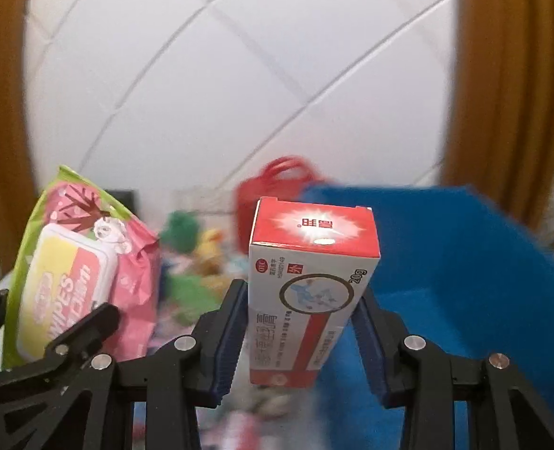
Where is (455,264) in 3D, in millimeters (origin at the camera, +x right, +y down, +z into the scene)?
(410, 97, 585)

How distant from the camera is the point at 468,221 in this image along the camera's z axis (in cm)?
54.0

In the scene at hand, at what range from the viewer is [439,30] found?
1.897 ft

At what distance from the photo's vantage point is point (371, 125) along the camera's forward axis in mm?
754

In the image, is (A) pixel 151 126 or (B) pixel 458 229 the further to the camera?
(A) pixel 151 126

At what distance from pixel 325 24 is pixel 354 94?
0.22 metres

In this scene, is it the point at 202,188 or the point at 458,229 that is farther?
the point at 202,188

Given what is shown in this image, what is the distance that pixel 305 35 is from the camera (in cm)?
68.1

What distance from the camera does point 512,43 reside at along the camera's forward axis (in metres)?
0.48

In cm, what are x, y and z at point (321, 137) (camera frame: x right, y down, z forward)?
(12.6, -25.1, 80.6)

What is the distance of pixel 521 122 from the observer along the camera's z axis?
573mm

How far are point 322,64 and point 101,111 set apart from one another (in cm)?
71.0

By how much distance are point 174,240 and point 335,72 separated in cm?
63.8

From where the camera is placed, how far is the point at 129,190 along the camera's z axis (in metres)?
0.91

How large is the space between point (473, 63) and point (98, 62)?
1.13 m

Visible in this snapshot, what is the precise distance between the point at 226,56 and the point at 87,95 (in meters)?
0.49

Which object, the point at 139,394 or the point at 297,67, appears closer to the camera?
the point at 139,394

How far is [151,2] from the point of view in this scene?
0.61m

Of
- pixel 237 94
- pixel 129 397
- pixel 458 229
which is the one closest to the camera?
pixel 129 397

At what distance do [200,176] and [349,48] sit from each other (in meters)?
0.59

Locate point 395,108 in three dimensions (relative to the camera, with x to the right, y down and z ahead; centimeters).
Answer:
(32.2, -32.1, 71.5)

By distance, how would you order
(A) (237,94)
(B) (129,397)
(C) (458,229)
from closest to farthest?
(B) (129,397) → (C) (458,229) → (A) (237,94)

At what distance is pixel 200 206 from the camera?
918 mm
